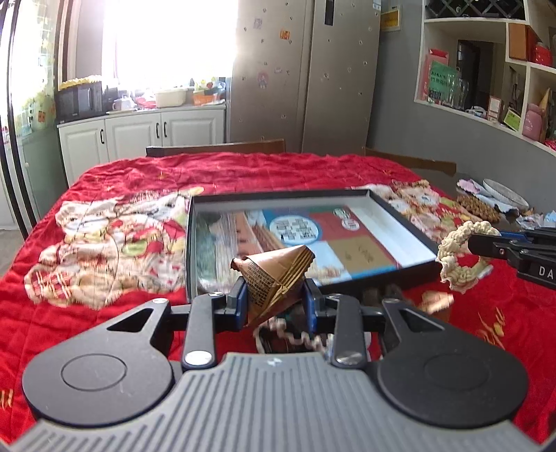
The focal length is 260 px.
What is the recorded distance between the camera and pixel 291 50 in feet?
4.058

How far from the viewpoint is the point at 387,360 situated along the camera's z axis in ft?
0.183

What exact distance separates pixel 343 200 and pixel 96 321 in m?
0.421

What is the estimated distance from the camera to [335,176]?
0.614m

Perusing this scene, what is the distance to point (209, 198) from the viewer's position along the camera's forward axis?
1.280 ft

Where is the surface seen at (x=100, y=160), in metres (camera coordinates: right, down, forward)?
(-1.319, -0.462, 1.599)

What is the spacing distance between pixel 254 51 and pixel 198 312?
147.8cm

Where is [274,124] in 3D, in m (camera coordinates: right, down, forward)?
(-0.004, -0.564, 1.449)

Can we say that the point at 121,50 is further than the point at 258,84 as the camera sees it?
Yes

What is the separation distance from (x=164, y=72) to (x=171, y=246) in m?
2.125

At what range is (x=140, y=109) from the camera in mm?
1553

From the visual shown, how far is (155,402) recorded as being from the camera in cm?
4.1

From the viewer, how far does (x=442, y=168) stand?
0.907m

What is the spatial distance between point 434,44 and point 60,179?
2.845m

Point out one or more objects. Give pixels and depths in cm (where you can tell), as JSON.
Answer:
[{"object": "brown paper-wrapped pyramid packet", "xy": [274, 274], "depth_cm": 13.6}, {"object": "shallow black box", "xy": [278, 198], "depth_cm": 42.1}, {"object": "red quilted cloth", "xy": [121, 181], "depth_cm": 50.2}, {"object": "ring", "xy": [458, 261]}, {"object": "plate", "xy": [503, 191]}]

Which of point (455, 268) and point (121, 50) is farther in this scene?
point (121, 50)

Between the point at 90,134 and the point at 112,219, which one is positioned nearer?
the point at 112,219

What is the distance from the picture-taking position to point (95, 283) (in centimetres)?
25.2
